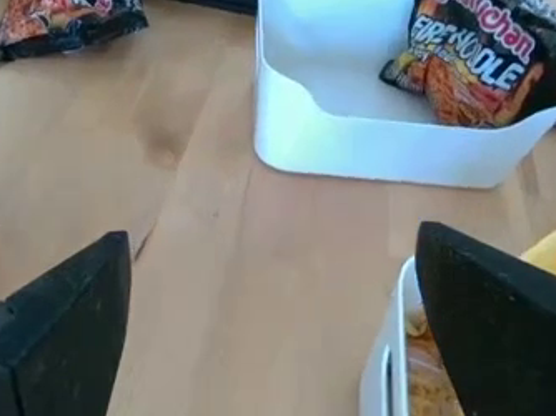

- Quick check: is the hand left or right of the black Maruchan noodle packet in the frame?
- right
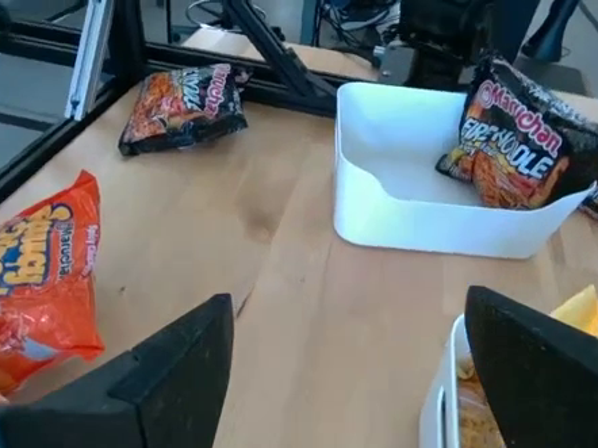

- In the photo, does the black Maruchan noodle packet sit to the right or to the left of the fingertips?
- left
